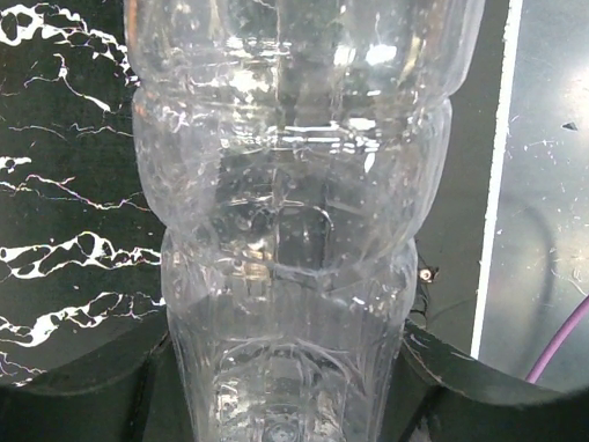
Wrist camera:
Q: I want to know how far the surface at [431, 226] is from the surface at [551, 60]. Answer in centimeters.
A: Approx. 14.8 cm.
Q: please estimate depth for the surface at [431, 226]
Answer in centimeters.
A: Approx. 34.4 cm.
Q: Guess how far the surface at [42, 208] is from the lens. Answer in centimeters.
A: Approx. 32.8 cm.
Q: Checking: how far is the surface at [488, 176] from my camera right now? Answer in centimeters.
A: Approx. 34.1 cm.
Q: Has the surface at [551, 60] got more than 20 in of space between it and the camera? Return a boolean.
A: False
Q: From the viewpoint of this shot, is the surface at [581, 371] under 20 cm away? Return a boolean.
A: False
